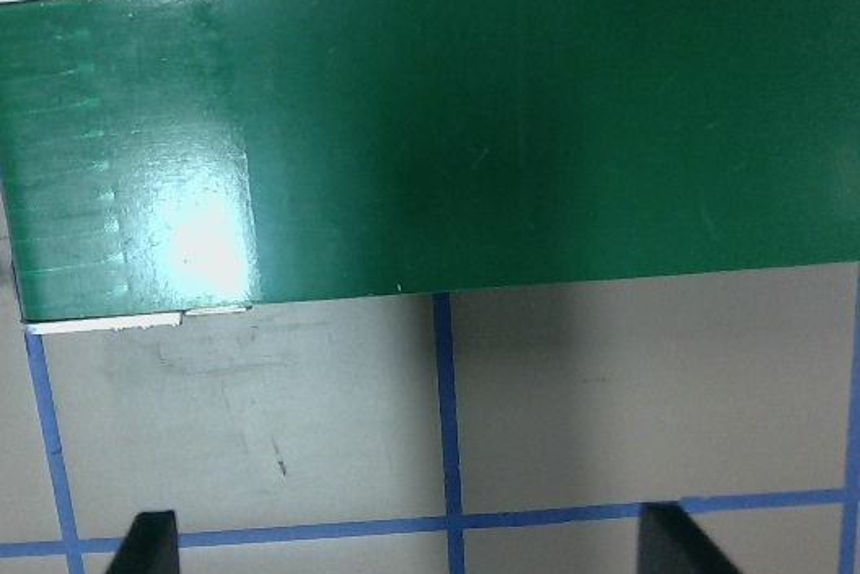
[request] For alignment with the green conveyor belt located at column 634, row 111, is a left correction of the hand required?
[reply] nope
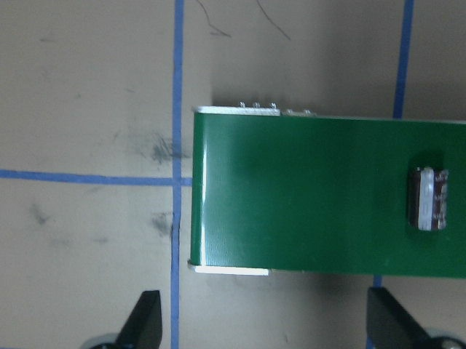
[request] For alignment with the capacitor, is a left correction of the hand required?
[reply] nope
